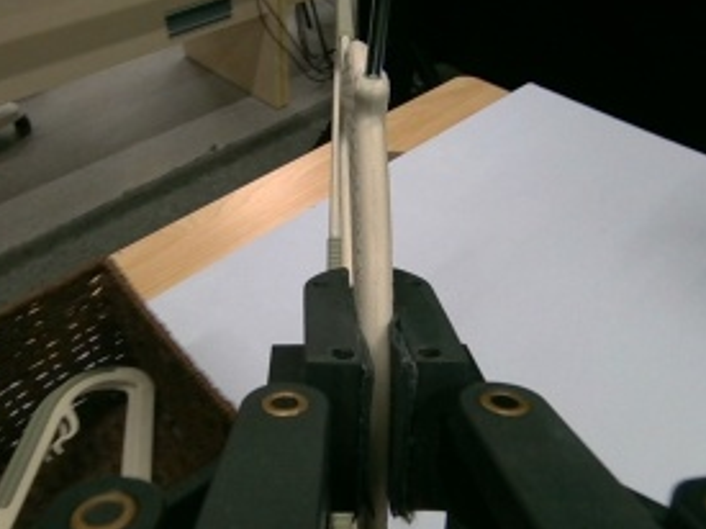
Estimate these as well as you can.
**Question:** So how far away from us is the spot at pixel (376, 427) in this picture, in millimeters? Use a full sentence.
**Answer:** The spot at pixel (376, 427) is at a depth of 85 mm.

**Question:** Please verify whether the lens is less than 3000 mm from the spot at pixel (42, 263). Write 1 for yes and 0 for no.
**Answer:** 1

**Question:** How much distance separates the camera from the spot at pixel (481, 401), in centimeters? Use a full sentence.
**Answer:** Relative to the camera, the spot at pixel (481, 401) sits at a depth of 7.2 cm.

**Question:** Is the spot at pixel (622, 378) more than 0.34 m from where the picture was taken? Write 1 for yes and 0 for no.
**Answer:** 1

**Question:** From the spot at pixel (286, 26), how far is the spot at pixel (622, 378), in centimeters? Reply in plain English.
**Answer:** Straight-line distance, the spot at pixel (286, 26) to the spot at pixel (622, 378): 166.1 cm.

